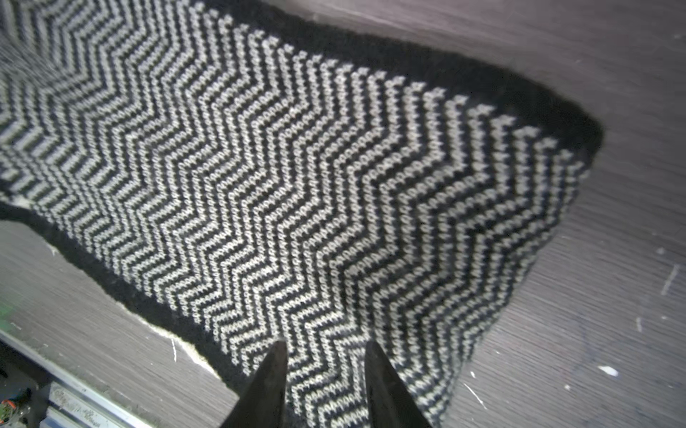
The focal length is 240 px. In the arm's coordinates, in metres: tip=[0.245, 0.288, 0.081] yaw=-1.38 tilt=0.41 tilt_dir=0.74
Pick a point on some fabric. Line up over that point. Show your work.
Fabric: pixel (313, 184)
Spot straight below the gripper: (353, 298)
Gap right in the image ≈ -0.022 m
Gap up in the image ≈ 0.061 m
Image right, in the arm's axes = (cos(yaw), sin(yaw)) = (cos(-1.38), sin(-1.38)) = (0.190, -0.982)
Image up, in the arm's axes = (-sin(yaw), cos(yaw)) = (0.982, 0.190)
Move = gap right · image right + gap up · image up = -0.022 · (0.190, -0.982) + 0.061 · (0.982, 0.190) = (0.056, 0.033) m
Goal = tip + move = (0.245, 0.288) + (0.056, 0.033) = (0.301, 0.321) m
Distance to move = √(0.056² + 0.033²) = 0.065 m
Already lined up (within 0.02 m)? 0.065 ≥ 0.02, so no
